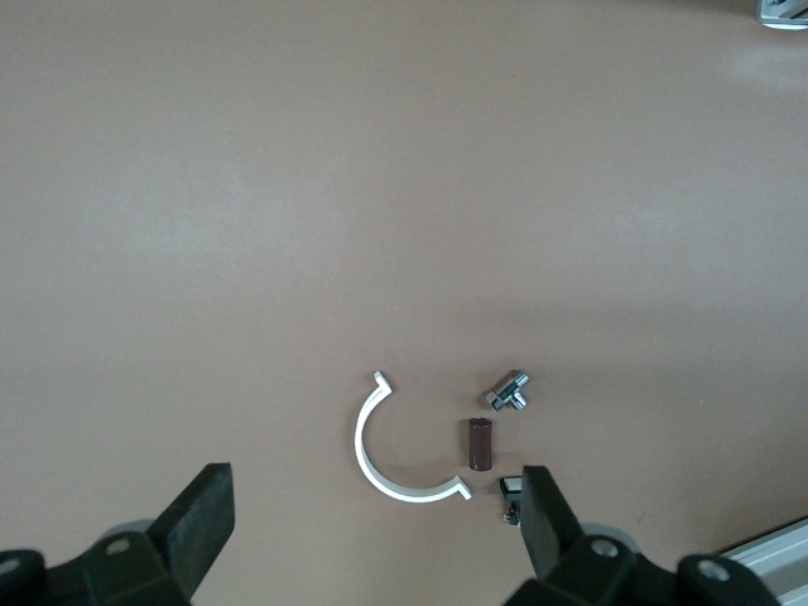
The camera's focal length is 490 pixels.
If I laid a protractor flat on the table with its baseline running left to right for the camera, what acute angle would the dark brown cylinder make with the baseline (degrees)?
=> 89
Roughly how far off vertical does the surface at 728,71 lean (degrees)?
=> 90
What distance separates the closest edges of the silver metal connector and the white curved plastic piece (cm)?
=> 9.3
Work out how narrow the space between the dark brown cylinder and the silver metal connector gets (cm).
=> 1.6
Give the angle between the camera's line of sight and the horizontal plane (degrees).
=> 84
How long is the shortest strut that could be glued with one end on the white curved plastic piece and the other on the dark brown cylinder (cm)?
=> 2.0
